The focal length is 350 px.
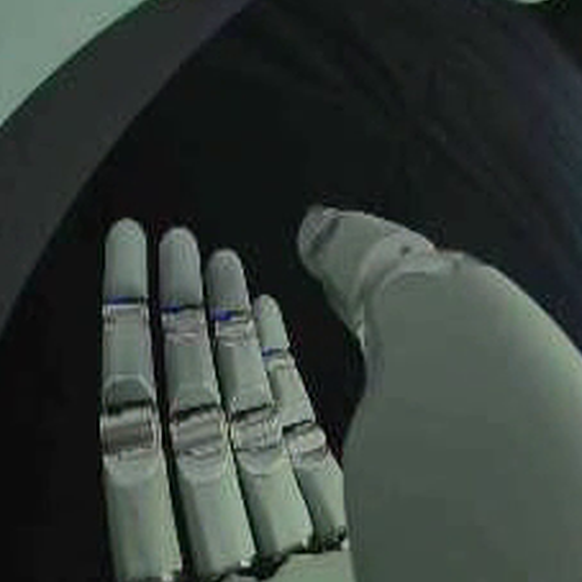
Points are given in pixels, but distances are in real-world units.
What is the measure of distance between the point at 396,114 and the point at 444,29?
62.3cm

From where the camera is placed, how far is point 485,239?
0.88 m

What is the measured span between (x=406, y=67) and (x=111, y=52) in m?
1.05

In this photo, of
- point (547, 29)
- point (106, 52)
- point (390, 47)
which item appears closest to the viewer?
point (106, 52)

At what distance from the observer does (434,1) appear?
4.207 ft

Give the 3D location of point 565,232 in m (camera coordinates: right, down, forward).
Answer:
(0.994, -0.210, 1.016)

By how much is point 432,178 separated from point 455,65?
55.6cm

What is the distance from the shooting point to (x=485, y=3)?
57.99 inches

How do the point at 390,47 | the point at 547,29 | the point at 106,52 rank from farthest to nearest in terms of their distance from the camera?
the point at 547,29
the point at 390,47
the point at 106,52

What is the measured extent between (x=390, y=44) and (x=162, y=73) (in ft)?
3.26

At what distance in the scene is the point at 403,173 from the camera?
0.87 m

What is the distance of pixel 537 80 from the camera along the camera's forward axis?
4.431 feet

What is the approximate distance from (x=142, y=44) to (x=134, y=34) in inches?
0.67

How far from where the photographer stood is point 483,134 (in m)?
1.04

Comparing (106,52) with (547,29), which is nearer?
(106,52)

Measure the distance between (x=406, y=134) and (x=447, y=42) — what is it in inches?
23.05

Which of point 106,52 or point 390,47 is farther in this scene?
point 390,47

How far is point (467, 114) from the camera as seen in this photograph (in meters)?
1.05

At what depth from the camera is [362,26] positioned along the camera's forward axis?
105.0 centimetres

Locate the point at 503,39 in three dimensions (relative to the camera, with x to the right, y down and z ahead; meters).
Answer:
(0.994, -1.064, 1.383)

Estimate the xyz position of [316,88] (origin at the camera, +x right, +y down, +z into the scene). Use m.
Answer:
(0.053, -0.432, 0.882)

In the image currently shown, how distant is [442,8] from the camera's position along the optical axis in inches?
50.26
